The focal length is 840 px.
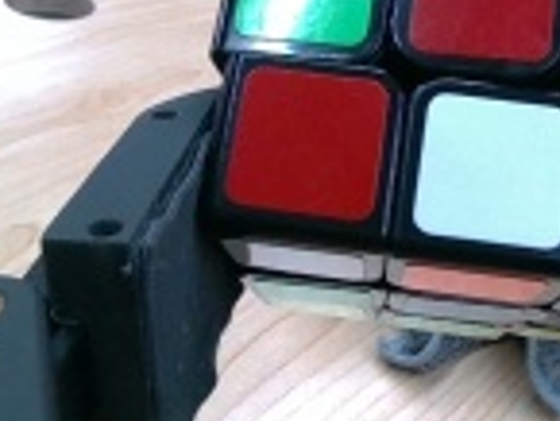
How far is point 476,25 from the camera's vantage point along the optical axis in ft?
0.294

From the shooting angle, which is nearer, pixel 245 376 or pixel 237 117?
pixel 237 117

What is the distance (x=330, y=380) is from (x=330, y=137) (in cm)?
21.1

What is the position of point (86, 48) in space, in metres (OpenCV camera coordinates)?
(-0.100, -0.087, 0.455)

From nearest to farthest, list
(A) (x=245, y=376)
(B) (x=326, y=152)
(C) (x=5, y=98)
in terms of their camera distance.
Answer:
1. (B) (x=326, y=152)
2. (A) (x=245, y=376)
3. (C) (x=5, y=98)

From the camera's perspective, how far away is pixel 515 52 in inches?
3.47

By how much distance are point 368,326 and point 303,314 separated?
0.025 metres

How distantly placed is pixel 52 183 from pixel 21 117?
5.1 cm

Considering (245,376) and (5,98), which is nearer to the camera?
(245,376)

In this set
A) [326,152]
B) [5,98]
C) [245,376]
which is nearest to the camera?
[326,152]

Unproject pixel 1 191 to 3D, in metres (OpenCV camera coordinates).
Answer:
(-0.107, -0.008, 0.344)

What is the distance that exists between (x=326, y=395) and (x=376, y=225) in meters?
0.206

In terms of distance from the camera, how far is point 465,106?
0.088m

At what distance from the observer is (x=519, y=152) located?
86 mm

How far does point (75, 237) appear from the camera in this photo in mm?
77

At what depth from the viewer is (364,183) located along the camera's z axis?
0.290 ft

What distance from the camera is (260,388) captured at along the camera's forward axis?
0.283 metres

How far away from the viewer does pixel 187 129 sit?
0.095m

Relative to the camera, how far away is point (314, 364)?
29.5cm

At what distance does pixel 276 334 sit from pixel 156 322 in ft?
0.746

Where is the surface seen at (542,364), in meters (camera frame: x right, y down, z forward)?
(0.095, 0.056, 0.299)

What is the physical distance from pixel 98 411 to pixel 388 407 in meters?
0.215
